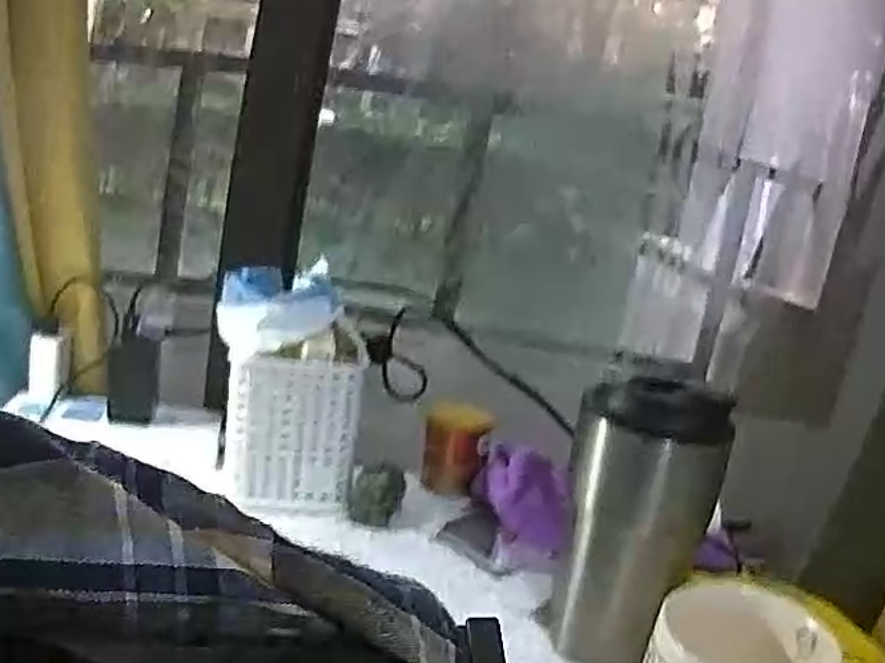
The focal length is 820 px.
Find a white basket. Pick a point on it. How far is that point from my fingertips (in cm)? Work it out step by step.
Where the fingertips would meet: at (452, 657), depth ≈ 12.9 cm
White basket: at (290, 410), depth ≈ 57.0 cm
Ahead = object depth − fingertip depth = 57.0 − 12.9 = 44.1 cm
Right of the fingertips ≈ -11.0 cm
Down from the fingertips ≈ -5.1 cm
Total distance = √(ahead² + right² + down²) = √(44.1² + (-11.0)² + (-5.1)²) = 45.7 cm
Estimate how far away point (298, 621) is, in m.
0.10
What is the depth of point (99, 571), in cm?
9.9
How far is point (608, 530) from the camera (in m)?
0.44
